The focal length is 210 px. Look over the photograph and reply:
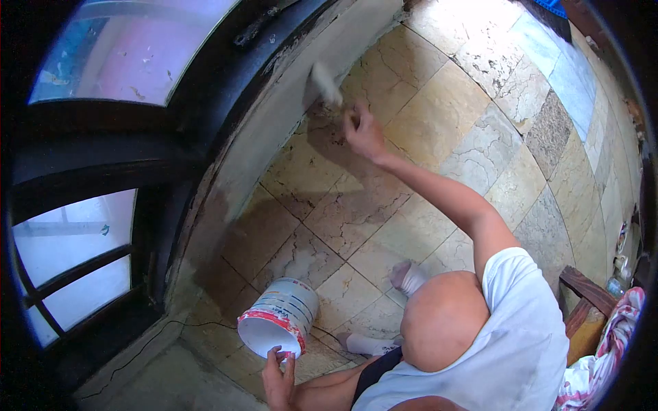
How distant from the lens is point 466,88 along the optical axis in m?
0.394

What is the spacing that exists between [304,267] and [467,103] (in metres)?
0.614

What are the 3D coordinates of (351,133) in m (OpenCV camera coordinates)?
(0.031, -0.132, 0.364)

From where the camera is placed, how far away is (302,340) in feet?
1.322

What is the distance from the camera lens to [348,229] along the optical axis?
52.1 centimetres

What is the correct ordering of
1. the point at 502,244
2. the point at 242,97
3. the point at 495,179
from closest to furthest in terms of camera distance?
the point at 502,244 < the point at 242,97 < the point at 495,179

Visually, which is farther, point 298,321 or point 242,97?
point 298,321

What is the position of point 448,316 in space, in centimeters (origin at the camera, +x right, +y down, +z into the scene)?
(10.3, 10.0, 15.2)

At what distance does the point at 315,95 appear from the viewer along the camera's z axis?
0.445 meters

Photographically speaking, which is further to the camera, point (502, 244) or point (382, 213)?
point (382, 213)

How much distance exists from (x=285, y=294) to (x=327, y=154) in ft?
1.196

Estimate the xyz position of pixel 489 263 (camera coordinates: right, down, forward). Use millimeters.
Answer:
(171, 63, 180)

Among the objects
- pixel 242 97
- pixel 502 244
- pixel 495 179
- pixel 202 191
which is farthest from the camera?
pixel 495 179

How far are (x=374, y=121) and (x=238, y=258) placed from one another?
54.0 centimetres

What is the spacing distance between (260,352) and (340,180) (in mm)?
509

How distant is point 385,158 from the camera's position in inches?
13.77

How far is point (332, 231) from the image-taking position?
1.729ft

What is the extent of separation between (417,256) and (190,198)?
0.530 meters

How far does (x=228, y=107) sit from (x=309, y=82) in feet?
0.619

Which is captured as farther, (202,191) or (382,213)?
(382,213)

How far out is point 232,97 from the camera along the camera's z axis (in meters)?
0.271

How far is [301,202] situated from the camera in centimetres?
52.6

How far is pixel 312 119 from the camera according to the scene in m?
0.482
